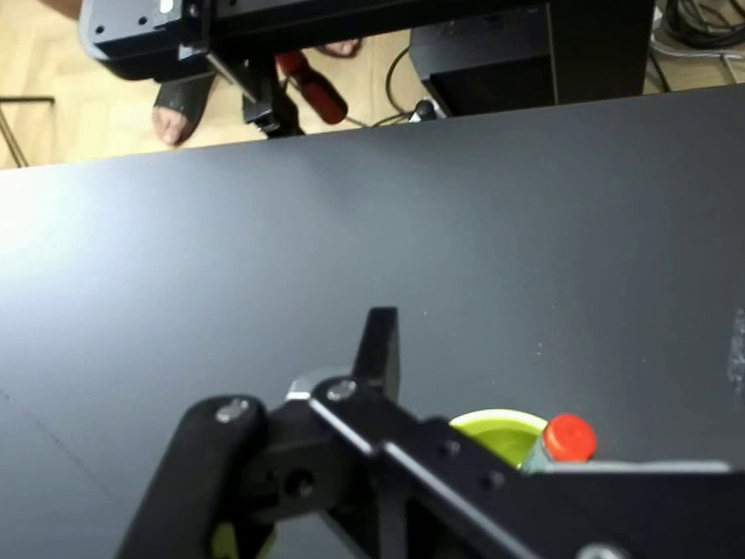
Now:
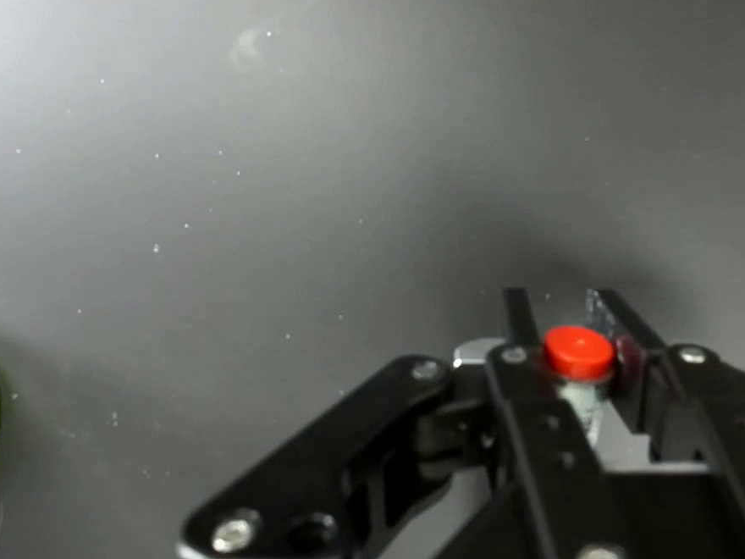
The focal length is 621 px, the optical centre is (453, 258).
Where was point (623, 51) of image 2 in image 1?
out of view
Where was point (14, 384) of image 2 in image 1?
hidden
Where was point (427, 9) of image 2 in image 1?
out of view
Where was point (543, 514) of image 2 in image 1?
on the gripper
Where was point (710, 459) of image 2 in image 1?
on the gripper
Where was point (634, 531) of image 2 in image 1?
on the gripper
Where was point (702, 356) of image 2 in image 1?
on the gripper
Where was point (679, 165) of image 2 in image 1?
out of view
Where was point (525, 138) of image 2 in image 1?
out of view
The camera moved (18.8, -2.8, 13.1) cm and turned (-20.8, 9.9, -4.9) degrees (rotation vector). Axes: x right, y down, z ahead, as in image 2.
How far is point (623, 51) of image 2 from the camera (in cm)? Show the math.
Same point in image 1: out of view, so can't triangulate
Depth by eye: about 20.0 cm
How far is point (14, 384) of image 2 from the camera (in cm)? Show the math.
Same point in image 1: hidden, so can't triangulate
Depth by eye: about 21.0 cm
